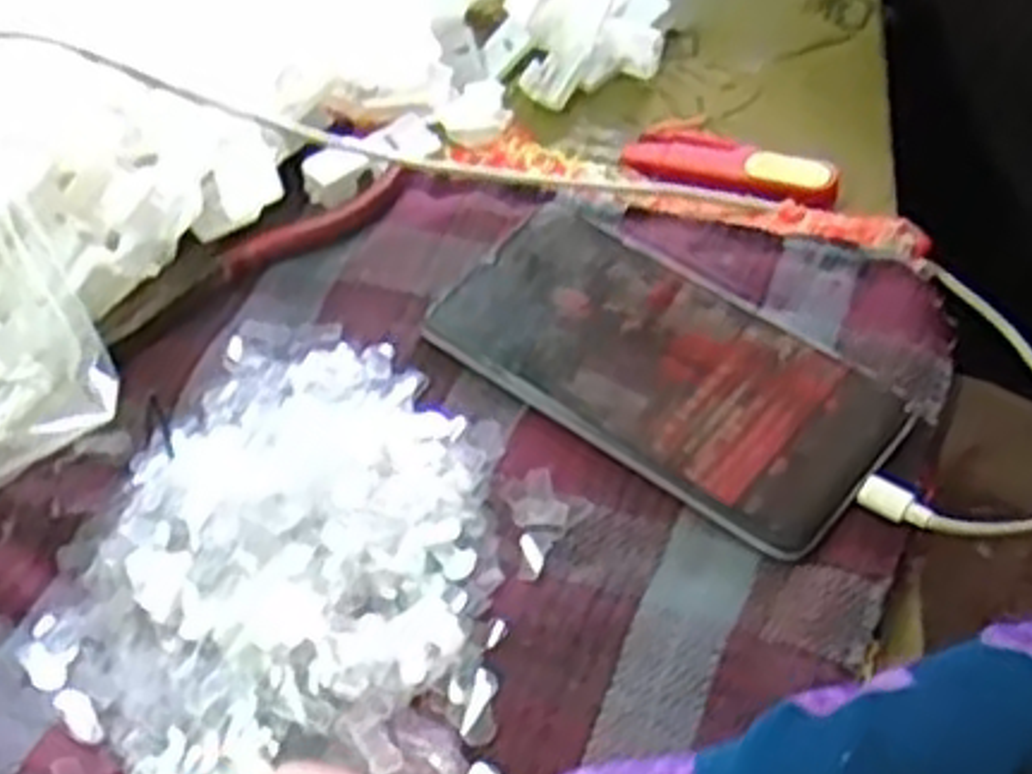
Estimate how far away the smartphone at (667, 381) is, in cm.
45.6
